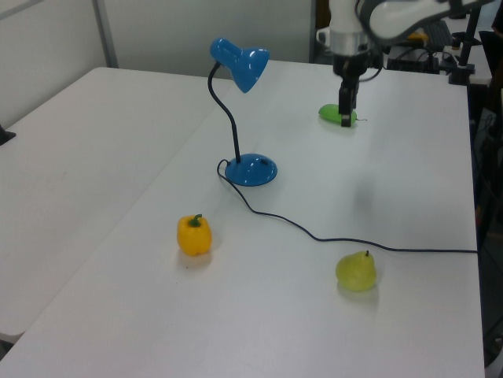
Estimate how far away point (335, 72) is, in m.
1.050
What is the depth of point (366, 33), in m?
0.901
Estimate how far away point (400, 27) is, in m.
0.851
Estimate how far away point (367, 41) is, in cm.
99.4
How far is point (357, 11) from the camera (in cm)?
94.5
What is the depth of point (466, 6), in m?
0.819
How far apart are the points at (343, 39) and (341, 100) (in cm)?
12.7
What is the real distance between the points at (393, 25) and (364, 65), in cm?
18.4
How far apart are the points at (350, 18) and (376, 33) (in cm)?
10.6
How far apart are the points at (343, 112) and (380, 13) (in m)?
0.256
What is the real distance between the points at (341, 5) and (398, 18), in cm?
14.4
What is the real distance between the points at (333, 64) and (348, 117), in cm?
12.3
